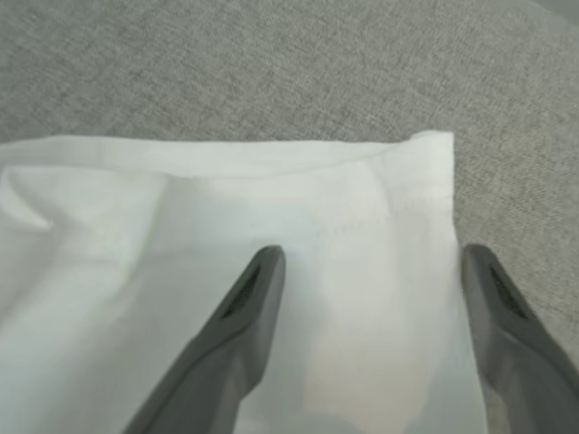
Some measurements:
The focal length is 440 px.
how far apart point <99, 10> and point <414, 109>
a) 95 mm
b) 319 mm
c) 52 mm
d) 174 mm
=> a
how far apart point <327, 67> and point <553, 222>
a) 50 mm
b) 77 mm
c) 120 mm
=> b
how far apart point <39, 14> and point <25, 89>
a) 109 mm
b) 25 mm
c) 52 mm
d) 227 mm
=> b
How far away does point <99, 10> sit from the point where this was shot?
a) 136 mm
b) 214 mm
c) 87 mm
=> a
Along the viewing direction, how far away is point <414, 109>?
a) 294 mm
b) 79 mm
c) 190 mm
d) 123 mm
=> d
